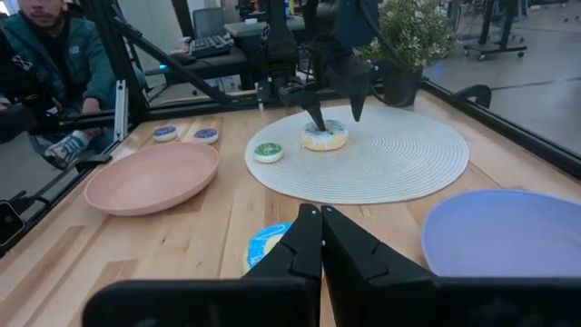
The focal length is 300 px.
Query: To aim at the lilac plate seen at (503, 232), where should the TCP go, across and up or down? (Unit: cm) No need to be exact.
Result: 21 centimeters to the right, 11 centimeters down
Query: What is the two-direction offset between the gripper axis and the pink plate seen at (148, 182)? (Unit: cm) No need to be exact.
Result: 24 centimeters to the left, 13 centimeters down
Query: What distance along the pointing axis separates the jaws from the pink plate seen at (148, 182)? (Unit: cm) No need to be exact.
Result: Approximately 33 centimeters
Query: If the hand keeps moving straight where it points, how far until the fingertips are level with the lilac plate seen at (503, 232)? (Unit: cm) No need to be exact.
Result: Approximately 16 centimeters
